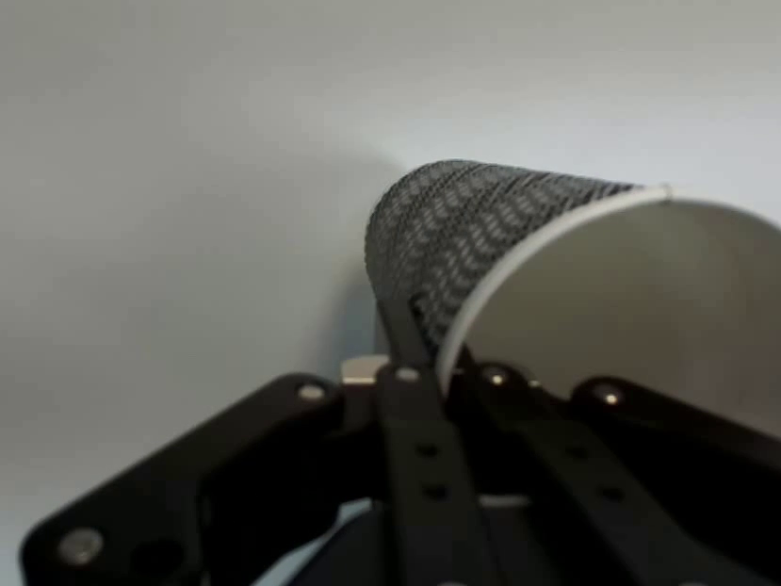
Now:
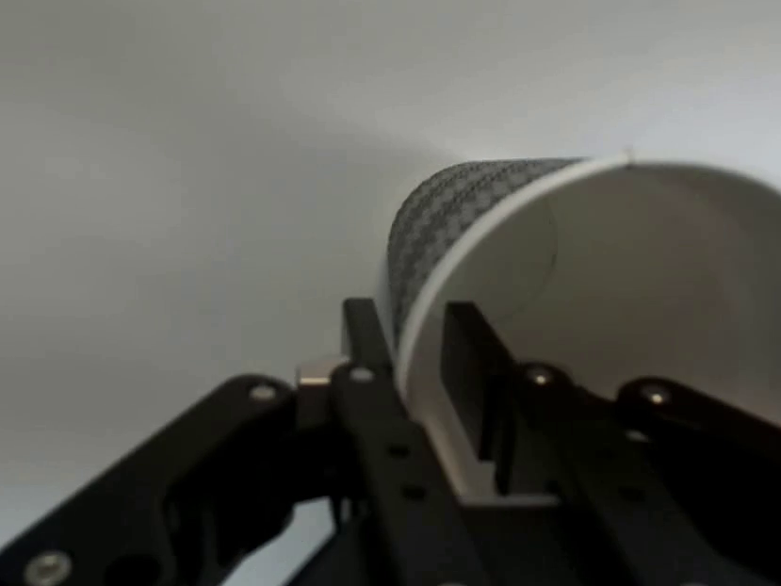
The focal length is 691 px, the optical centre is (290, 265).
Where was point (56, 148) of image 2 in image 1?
[81, 219]
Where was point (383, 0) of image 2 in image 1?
[373, 133]
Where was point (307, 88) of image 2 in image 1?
[305, 194]
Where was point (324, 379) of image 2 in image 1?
on the gripper
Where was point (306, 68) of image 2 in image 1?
[306, 178]
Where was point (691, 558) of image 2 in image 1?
on the gripper
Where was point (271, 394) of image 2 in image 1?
on the gripper
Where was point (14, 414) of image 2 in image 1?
out of view
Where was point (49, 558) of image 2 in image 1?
on the gripper
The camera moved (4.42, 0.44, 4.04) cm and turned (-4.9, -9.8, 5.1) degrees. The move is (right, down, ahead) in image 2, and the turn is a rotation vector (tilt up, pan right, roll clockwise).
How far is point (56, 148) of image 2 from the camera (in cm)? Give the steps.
In image 1: (81, 219)
Lens distortion: small
Corrected for the turn = (81, 219) rotated by (4.9, 9.8, -5.1) degrees = (198, 175)
Disparity in x = 198 - 56 = 142 px
Pixels from centre = 198 - 290 = -92 px
Depth = (focal length · move right - pixels from centre · move ahead) / disparity = (691 · 4.42 - (-92) · 4.04) / 142 = (3054.22 - (-371.68)) / 142 = 3425.9 / 142 = 24.1 cm
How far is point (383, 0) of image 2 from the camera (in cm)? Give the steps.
In image 1: (373, 133)
Lens distortion: small
Corrected for the turn = (373, 133) rotated by (4.9, 9.8, -5.1) degrees = (484, 52)
Disparity in x = 484 - 383 = 101 px
Pixels from centre = 484 - 290 = 194 px
Depth = (focal length · move right - pixels from centre · move ahead) / disparity = (691 · 4.42 - 194 · 4.04) / 101 = (3054.22 - 783.76) / 101 = 2270.46 / 101 = 22.5 cm
